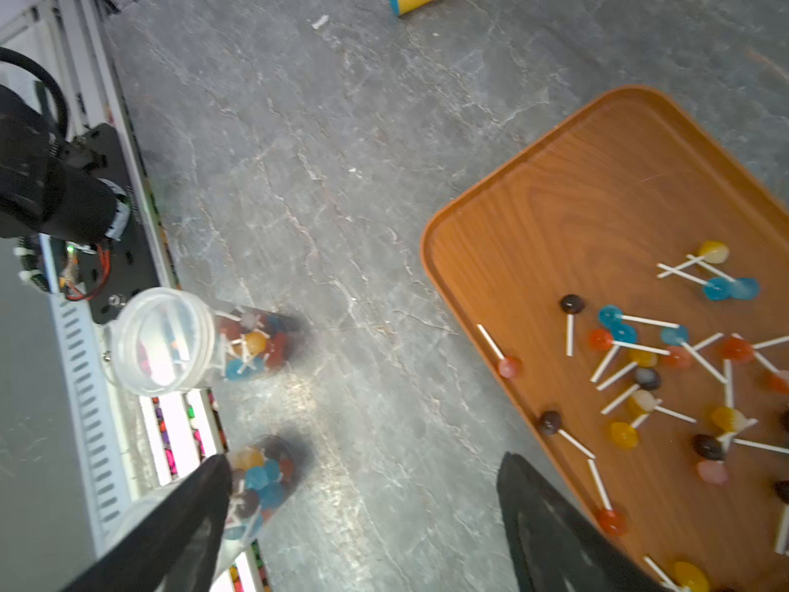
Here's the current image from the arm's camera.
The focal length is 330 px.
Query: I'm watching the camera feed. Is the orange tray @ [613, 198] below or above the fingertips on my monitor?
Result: Above.
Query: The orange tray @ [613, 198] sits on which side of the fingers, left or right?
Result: Right.
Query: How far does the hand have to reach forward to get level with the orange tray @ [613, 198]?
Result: 0.197 metres.
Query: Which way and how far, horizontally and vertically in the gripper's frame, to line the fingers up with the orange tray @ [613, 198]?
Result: 0.192 metres right; 0.031 metres up.
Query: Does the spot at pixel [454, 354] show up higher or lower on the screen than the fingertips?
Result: Higher.
